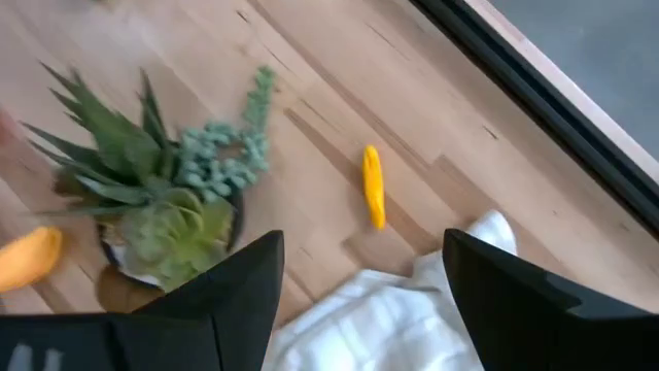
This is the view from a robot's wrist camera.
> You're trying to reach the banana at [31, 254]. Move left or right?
In the photo, the banana at [31, 254] is found to the left of the gripper.
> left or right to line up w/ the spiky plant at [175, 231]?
In the photo, the spiky plant at [175, 231] is found to the left of the gripper.
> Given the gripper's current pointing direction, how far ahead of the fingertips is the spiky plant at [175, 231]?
The forward offset of the spiky plant at [175, 231] from the gripper's fingertips along the tool axis is 3.3 inches.
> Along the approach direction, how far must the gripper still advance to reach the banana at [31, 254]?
The forward distance from the fingertips along the gripper's axis to the banana at [31, 254] is 5.3 inches.
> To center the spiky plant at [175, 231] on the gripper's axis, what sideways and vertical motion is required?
Aligning the claw with the spiky plant at [175, 231] in gripper coordinates takes 4.3 inches to the left and 1.6 inches down.
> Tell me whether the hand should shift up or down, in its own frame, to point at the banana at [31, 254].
In the gripper's frame, pointing straight at the banana at [31, 254] requires the gripper to move down.
